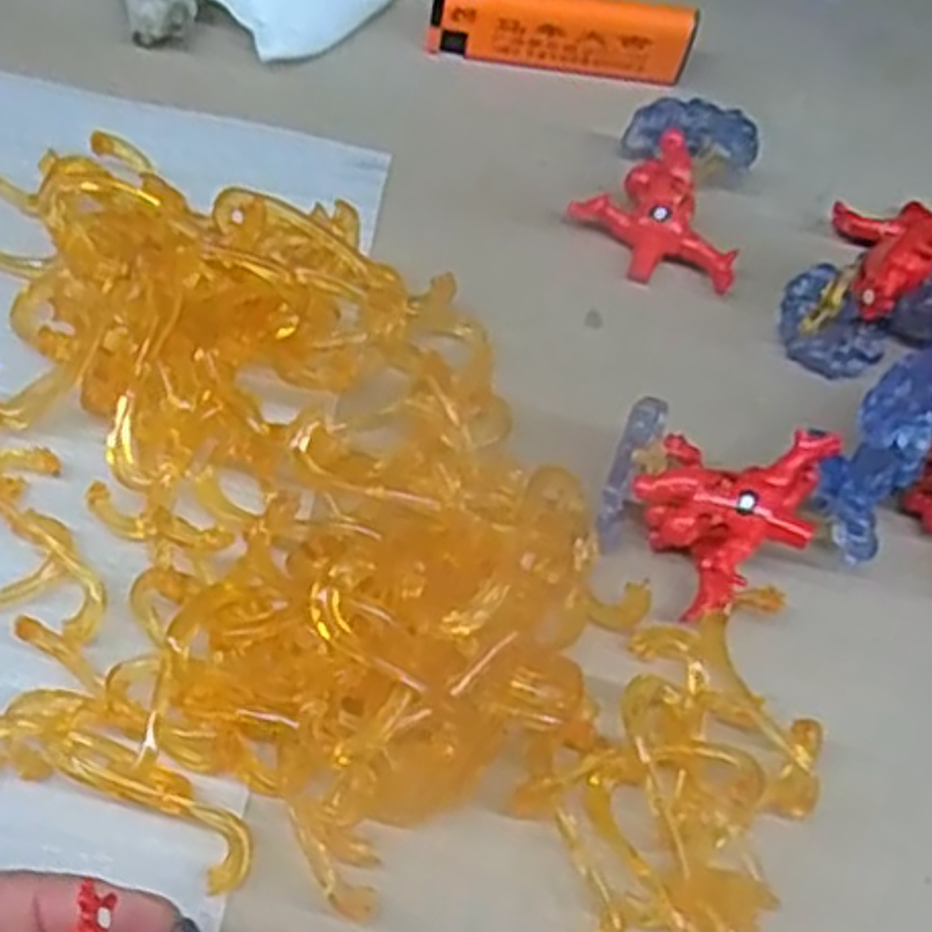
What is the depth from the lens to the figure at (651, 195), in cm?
34.5
